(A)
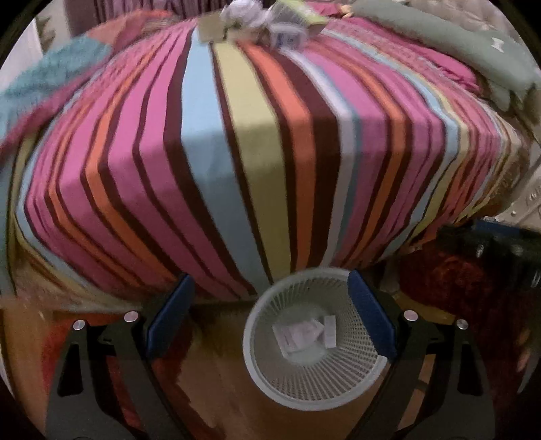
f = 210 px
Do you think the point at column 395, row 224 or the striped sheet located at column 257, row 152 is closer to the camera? Closer: the striped sheet located at column 257, row 152
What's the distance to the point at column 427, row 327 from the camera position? Around 0.06 m.
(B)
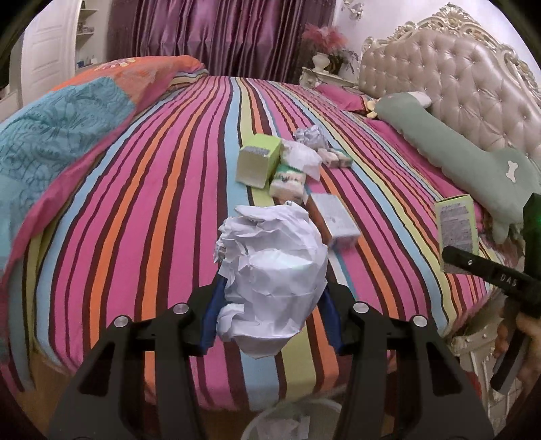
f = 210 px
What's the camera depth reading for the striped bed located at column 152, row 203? It's about 0.26 m away.
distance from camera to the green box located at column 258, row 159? Looks like 0.29 m.
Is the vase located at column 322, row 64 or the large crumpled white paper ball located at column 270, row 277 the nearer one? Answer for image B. Should be the large crumpled white paper ball.
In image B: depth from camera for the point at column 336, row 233 I'd estimate 0.24 m.
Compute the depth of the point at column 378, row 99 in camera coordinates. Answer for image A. 0.15 m from the camera.
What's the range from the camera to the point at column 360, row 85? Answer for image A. About 0.16 m from the camera.
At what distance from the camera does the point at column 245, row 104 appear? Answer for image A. Its depth is about 0.14 m.
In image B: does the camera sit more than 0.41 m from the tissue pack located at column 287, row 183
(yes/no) no
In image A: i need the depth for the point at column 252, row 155 It's roughly 0.15 m from the lens.
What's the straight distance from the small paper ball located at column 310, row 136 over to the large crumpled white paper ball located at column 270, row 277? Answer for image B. They're about 0.42 m apart.
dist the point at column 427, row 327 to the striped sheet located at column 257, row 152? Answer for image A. Just about 0.15 m.
